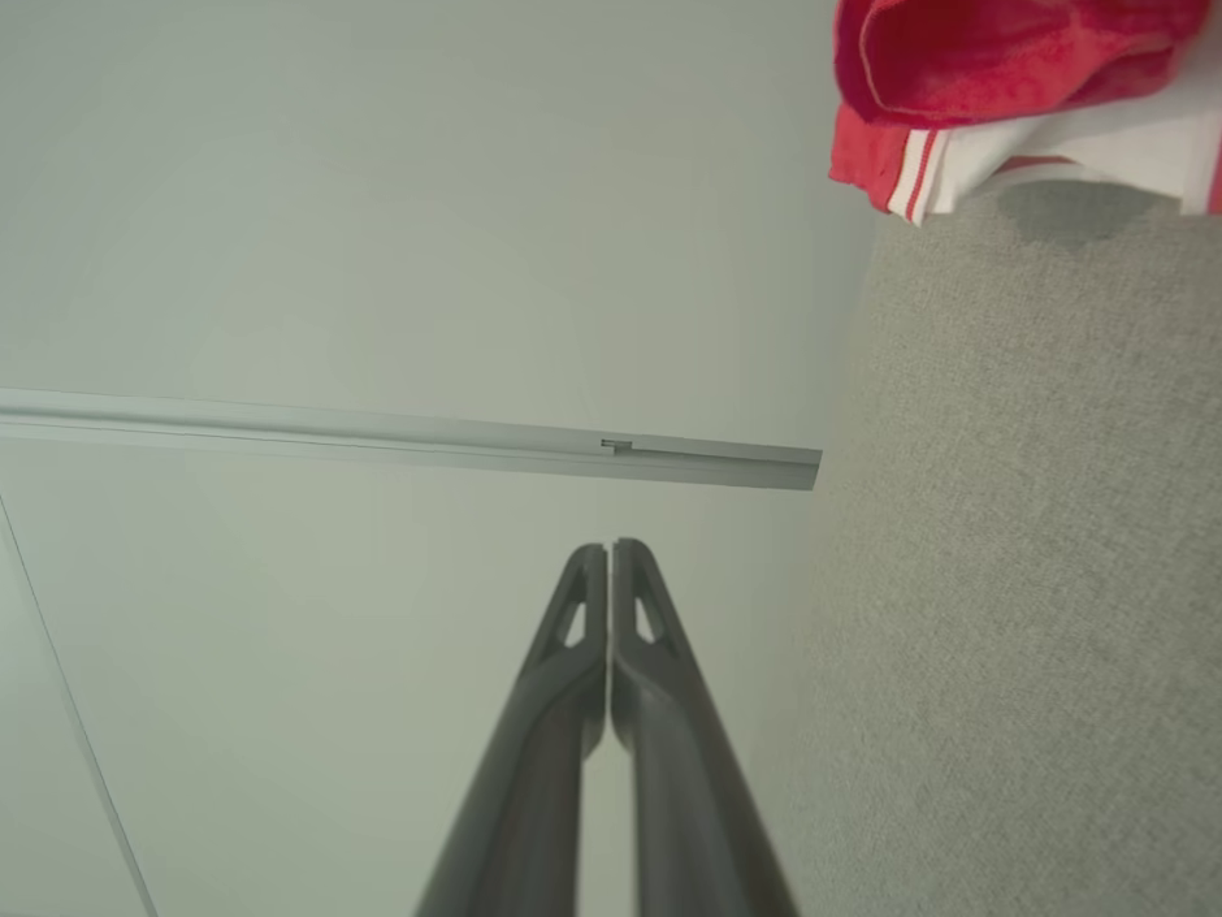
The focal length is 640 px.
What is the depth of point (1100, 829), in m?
0.164
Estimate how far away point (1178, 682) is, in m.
0.146
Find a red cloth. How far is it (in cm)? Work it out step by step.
Pixel: (961, 53)
Opposite edges: (835, 54), (1178, 54)
Size in the image = 1178 - 835 = 343 px
True size ≈ 7.0 cm
Distance = focal length * true size / size in the image = 640 * 7.0 / 343 = 13.1 cm
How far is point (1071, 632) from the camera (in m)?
0.179
